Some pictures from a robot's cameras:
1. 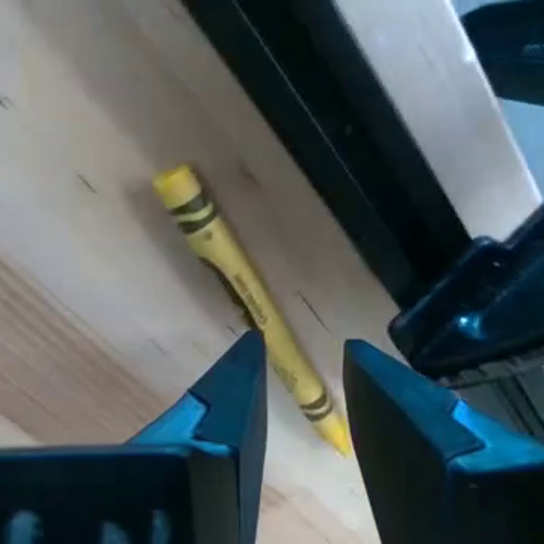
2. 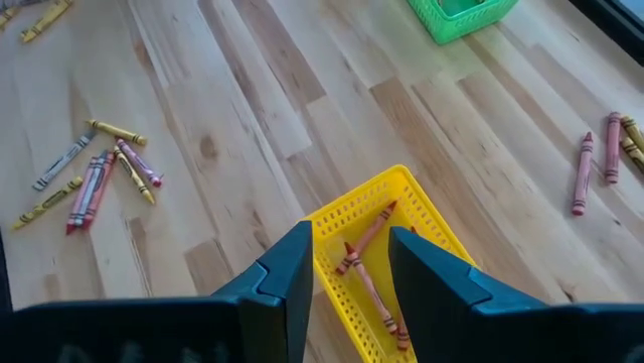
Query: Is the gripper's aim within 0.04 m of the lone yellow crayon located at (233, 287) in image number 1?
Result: Yes
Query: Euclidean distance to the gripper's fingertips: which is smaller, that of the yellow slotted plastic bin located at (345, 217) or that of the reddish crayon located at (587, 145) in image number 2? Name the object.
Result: yellow slotted plastic bin
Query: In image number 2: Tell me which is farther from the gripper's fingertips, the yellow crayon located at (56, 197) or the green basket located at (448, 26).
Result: yellow crayon
